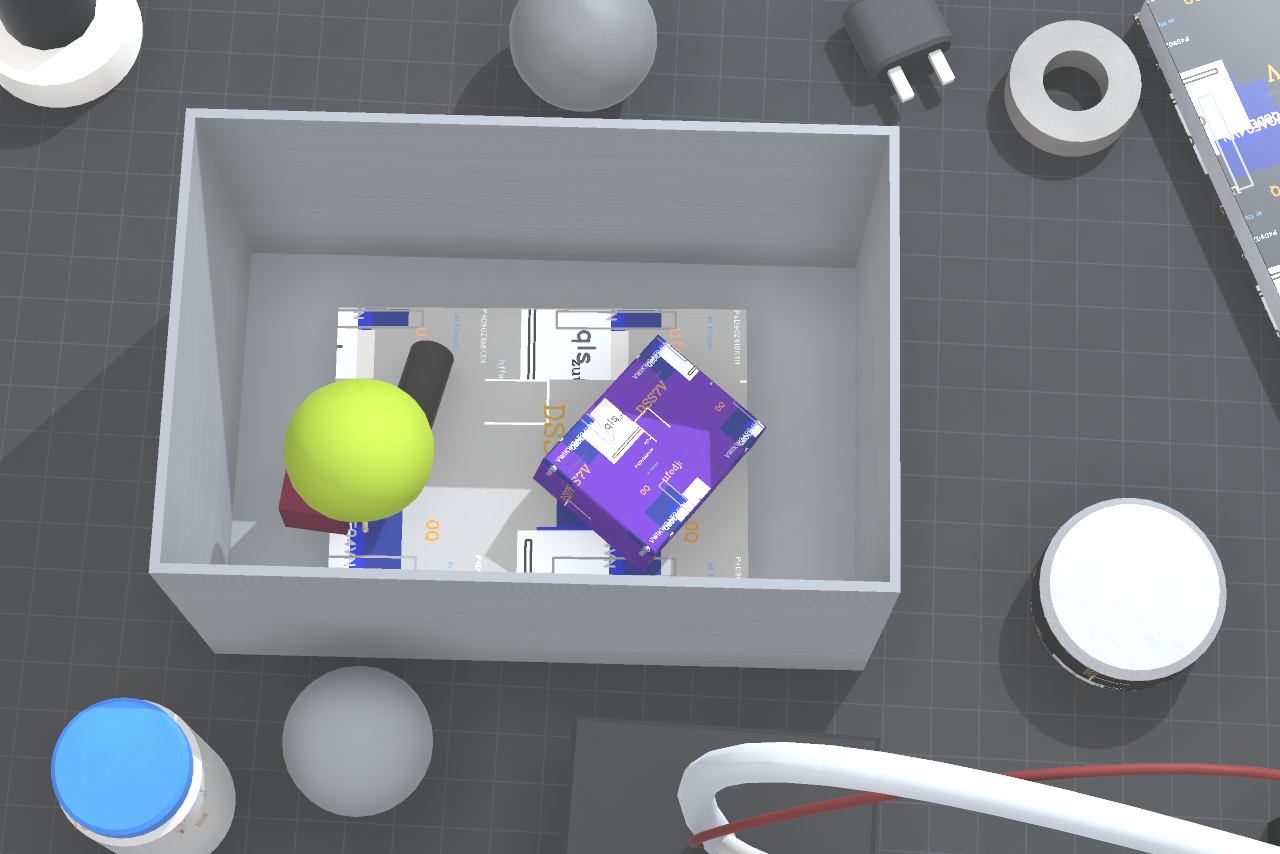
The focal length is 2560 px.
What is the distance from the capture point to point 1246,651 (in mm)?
1187

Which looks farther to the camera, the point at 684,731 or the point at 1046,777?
the point at 684,731

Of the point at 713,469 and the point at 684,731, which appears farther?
the point at 713,469

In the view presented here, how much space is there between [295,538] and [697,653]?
0.198 meters

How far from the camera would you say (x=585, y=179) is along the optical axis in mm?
1132

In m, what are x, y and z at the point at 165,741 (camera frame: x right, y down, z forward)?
(-0.195, 0.129, 1.053)

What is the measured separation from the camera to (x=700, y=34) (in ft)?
4.171

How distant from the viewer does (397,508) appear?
1.103 metres

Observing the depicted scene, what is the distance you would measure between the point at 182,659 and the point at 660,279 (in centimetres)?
28.9

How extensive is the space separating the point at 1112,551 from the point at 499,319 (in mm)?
304

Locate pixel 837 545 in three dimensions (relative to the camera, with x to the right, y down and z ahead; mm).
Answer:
(92, 55, 1197)

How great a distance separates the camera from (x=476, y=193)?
1152 millimetres

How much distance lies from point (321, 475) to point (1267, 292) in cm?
46.6

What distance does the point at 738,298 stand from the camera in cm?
123.0

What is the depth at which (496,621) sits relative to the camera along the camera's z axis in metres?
1.097

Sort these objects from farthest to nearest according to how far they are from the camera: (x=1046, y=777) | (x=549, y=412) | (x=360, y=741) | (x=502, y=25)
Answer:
(x=502, y=25) → (x=549, y=412) → (x=360, y=741) → (x=1046, y=777)

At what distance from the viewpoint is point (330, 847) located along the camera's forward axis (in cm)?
116.0
